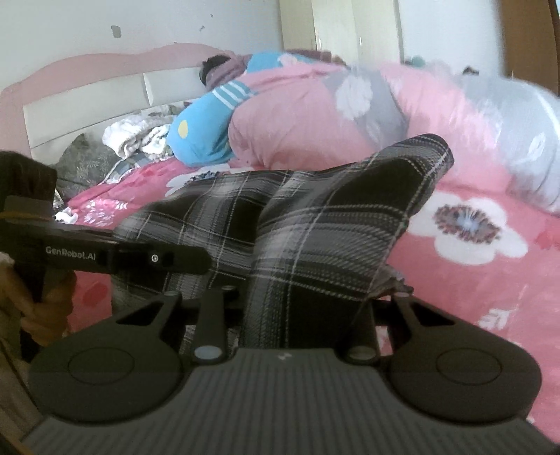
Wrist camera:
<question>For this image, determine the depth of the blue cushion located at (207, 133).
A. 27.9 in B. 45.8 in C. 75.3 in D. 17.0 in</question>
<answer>A</answer>
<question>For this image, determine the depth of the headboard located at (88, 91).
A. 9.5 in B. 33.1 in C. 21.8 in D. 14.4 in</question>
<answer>B</answer>
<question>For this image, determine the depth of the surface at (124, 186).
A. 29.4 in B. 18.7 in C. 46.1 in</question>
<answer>A</answer>
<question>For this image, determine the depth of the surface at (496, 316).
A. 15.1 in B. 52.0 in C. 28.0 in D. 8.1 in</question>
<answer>D</answer>
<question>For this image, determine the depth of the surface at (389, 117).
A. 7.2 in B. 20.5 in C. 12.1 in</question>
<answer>B</answer>
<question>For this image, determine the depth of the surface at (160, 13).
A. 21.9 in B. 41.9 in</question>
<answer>B</answer>
